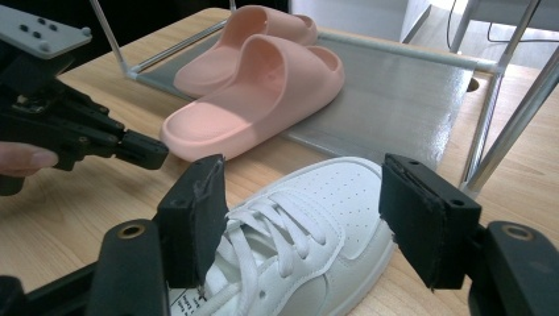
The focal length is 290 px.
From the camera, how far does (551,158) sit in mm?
280

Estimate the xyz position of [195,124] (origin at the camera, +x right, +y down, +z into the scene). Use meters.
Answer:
(-0.083, -0.033, 0.289)

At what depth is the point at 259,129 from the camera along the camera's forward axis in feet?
0.94

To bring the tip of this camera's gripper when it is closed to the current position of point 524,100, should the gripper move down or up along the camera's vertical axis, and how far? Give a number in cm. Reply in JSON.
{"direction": "up", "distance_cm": 4.1}

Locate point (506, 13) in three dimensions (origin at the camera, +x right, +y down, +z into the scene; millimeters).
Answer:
(1059, -666, 1320)

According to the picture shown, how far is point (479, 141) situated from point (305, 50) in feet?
0.68

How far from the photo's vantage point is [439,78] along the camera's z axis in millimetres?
386

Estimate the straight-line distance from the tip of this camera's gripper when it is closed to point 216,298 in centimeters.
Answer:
6.2

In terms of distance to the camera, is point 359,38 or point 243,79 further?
point 359,38

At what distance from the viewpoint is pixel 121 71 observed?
18.16 inches

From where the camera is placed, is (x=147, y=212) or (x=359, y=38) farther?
(x=359, y=38)

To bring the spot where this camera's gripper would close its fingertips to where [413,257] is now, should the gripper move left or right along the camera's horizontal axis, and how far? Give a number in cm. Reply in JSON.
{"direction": "right", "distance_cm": 2.9}

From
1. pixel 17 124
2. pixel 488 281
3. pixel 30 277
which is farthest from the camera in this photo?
pixel 30 277

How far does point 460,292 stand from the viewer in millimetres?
201

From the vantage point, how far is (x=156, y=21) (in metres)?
1.15

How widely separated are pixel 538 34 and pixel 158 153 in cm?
230.3

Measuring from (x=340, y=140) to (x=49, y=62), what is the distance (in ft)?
0.85

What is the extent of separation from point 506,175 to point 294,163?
202 mm

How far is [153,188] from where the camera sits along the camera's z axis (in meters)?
0.29

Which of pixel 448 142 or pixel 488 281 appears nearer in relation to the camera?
pixel 488 281

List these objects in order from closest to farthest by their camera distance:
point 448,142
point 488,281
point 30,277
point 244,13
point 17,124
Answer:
1. point 488,281
2. point 17,124
3. point 30,277
4. point 448,142
5. point 244,13

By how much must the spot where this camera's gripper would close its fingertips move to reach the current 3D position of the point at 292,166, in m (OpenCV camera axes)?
(0.005, 0.003, 0.182)

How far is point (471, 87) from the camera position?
373 mm

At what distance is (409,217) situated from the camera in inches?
3.25

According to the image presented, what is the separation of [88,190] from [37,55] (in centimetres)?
14.5

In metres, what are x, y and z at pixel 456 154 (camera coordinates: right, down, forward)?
(0.183, -0.003, 0.292)

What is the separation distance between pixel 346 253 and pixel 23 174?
0.880 ft
